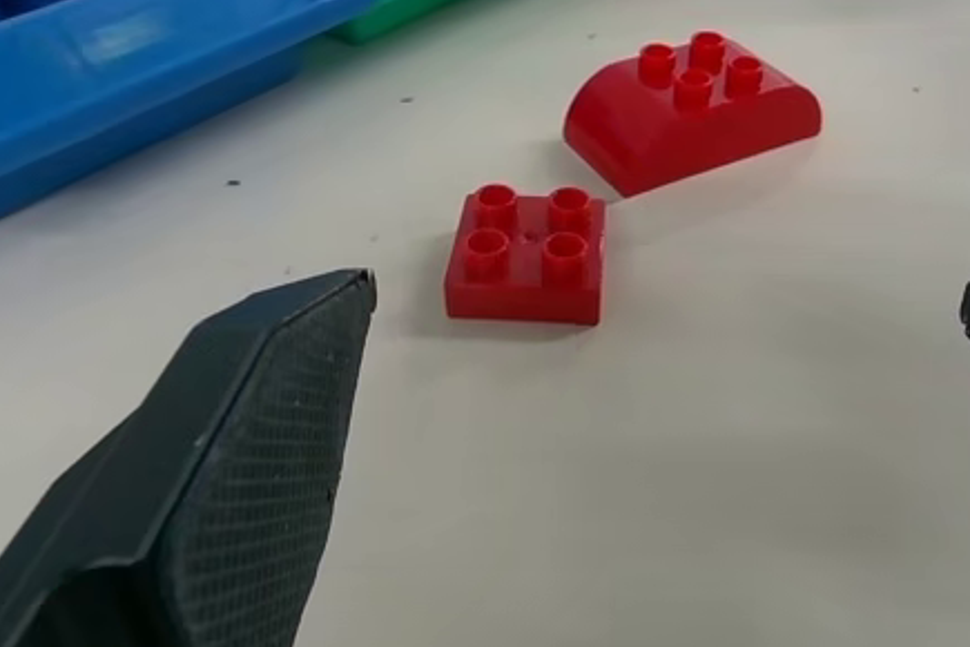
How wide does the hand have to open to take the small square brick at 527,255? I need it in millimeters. 31
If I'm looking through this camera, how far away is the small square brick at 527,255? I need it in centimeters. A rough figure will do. 18
